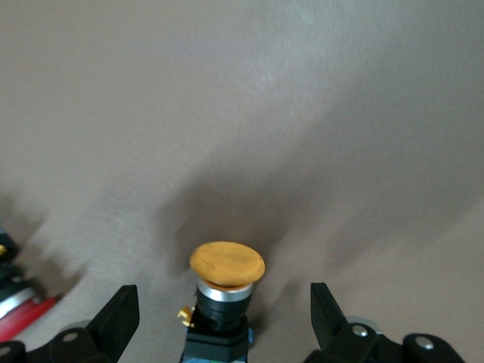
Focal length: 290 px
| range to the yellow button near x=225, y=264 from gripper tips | 3 cm. |
